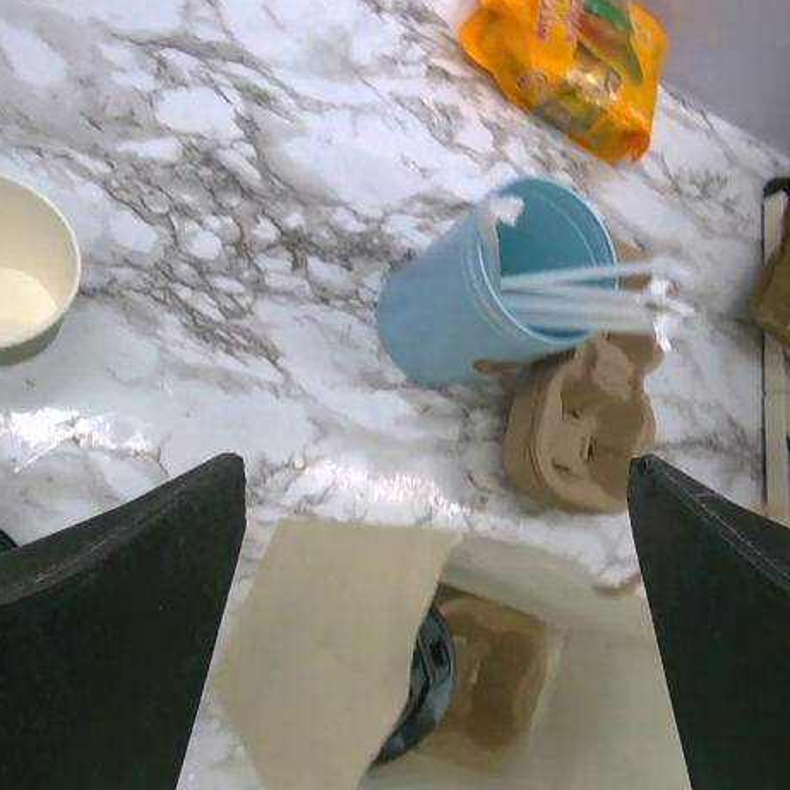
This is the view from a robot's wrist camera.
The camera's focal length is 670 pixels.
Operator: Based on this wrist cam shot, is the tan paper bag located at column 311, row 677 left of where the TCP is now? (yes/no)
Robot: yes
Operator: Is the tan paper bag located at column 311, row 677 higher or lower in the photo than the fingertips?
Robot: lower
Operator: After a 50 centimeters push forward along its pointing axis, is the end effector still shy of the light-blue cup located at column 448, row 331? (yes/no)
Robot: no
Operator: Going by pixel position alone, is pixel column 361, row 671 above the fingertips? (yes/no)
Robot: no
